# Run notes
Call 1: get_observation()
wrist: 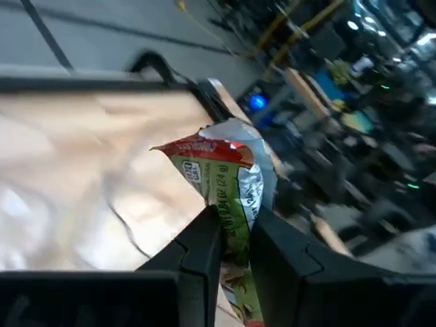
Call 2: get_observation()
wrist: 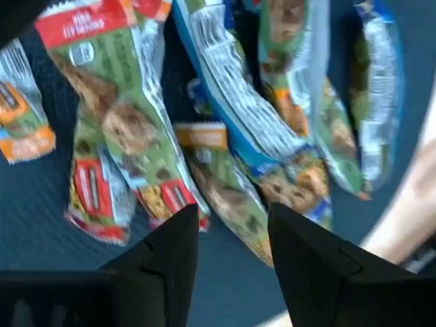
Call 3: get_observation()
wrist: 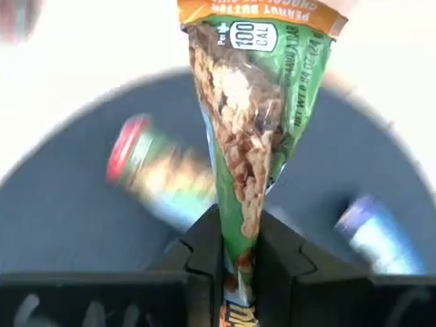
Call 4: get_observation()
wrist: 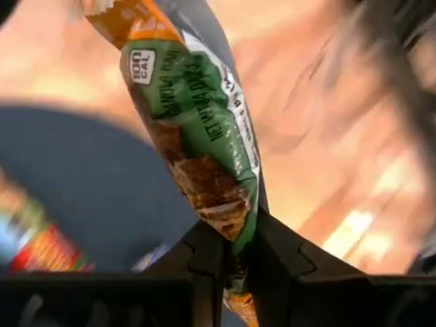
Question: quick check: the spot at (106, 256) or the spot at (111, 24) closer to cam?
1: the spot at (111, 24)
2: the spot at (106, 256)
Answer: 1

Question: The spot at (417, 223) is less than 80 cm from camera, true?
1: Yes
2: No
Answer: 1

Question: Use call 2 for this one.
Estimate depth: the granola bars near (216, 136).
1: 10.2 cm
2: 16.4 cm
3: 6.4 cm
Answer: 2

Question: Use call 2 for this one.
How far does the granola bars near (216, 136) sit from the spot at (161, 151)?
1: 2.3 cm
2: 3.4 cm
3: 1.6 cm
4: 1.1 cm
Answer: 2

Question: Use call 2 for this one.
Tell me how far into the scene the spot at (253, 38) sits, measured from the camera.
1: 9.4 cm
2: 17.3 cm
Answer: 2

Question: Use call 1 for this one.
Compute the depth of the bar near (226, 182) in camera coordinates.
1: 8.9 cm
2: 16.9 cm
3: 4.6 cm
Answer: 1

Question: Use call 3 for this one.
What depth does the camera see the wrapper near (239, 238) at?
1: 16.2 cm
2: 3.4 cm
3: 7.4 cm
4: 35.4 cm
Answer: 3

